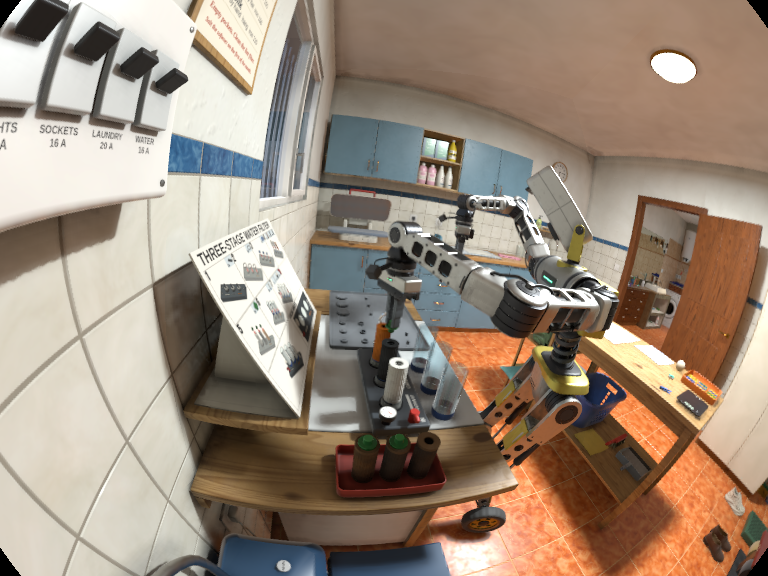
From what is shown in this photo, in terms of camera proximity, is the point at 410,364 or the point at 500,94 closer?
the point at 410,364

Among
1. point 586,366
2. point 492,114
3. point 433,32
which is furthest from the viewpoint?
point 492,114

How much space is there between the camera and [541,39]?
1.11 metres

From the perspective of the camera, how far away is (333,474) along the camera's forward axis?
438 millimetres

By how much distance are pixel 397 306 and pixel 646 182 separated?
389.7 centimetres

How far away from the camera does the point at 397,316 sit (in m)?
0.65

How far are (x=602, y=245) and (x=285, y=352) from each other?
167.16 inches

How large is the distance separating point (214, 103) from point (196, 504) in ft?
2.43

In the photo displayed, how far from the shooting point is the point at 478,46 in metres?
1.46

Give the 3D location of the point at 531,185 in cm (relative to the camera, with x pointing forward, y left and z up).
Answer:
(71.7, -44.1, 30.6)

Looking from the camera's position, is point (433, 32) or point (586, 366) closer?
point (433, 32)

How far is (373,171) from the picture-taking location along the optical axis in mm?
2547

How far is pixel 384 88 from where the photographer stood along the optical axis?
8.240 ft

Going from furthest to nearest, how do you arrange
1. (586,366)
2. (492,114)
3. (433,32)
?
(492,114) → (586,366) → (433,32)

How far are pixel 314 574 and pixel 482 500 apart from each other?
92.5 centimetres

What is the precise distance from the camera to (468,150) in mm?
2590

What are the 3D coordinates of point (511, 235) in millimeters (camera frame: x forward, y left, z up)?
(3308, -1646, 678)

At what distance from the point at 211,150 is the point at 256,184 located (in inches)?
12.66

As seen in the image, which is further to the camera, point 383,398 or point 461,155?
point 461,155

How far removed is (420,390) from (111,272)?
28.37 inches

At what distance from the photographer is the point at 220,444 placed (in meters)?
0.44

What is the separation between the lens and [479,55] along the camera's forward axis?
1.59 metres

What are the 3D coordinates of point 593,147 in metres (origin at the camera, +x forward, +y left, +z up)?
(2.758, -2.904, 1.948)
